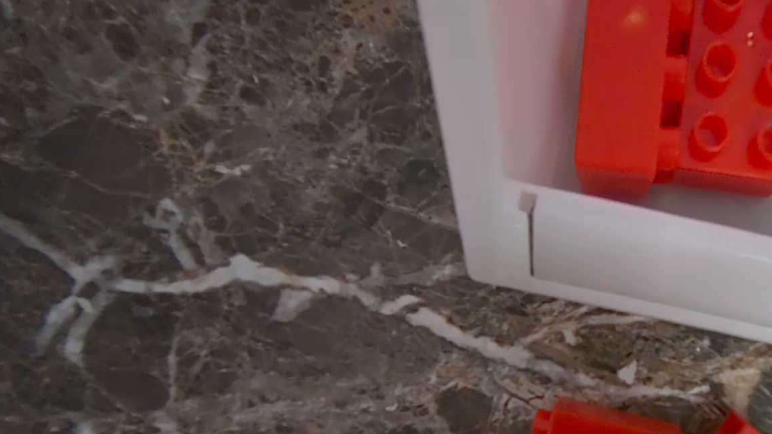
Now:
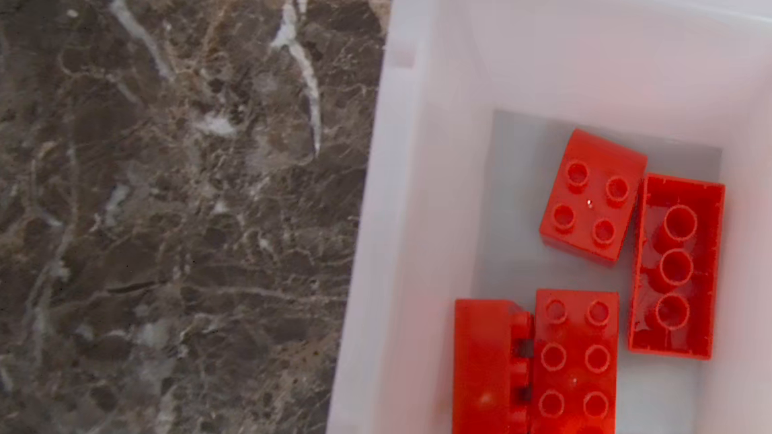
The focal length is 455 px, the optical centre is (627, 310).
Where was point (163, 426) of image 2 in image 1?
[194, 87]
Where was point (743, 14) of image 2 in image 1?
out of view
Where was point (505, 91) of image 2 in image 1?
out of view
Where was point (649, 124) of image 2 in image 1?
out of view
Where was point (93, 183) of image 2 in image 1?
out of view
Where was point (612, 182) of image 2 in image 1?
out of view
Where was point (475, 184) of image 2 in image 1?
out of view
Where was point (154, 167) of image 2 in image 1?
out of view
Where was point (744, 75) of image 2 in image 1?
out of view
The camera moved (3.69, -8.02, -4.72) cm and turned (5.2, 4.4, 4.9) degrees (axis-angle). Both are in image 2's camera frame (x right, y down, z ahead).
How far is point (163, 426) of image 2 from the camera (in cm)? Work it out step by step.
Same point in image 1: (194, 87)
Lens distortion: small, but non-square pixels can throw off triangulation
Depth ~ 17.5 cm
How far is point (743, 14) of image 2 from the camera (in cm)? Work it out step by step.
Same point in image 1: out of view, so can't triangulate
Depth ~ 12.4 cm
